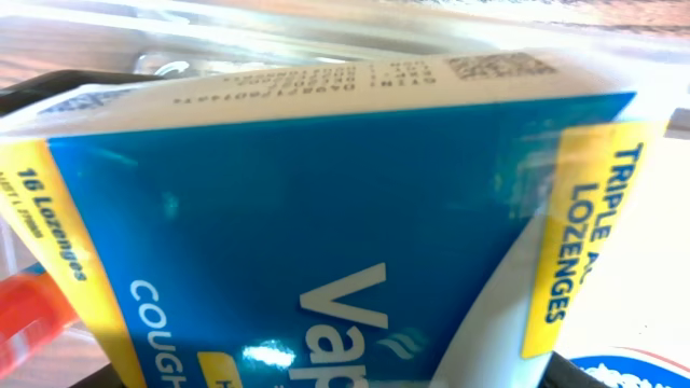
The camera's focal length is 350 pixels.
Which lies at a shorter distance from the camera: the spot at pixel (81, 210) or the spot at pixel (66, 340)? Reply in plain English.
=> The closer one is the spot at pixel (81, 210).
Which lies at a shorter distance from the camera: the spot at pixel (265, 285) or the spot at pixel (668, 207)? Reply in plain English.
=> The closer one is the spot at pixel (265, 285).
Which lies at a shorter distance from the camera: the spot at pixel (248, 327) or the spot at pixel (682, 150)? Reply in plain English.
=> The closer one is the spot at pixel (248, 327).
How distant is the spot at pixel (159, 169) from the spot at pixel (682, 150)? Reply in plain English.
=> Approximately 0.19 m.
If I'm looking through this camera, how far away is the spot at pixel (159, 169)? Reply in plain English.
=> It's 0.04 m away.
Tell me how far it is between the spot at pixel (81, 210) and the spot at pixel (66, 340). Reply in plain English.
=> About 0.26 m, straight-line.
